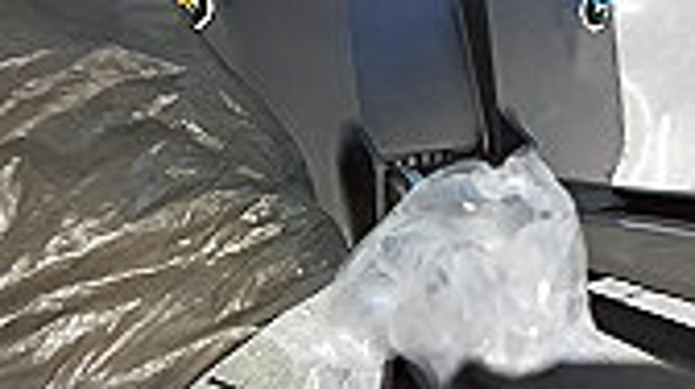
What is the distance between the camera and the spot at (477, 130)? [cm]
Looks like 50.4 centimetres.
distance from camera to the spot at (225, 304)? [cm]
Roughly 12.8 centimetres.
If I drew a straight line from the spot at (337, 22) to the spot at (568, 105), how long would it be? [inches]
It comes to 13.5 inches.
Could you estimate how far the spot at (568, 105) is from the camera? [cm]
Estimated at 53.0 centimetres.
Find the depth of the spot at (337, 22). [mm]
457 millimetres.
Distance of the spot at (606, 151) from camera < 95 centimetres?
yes
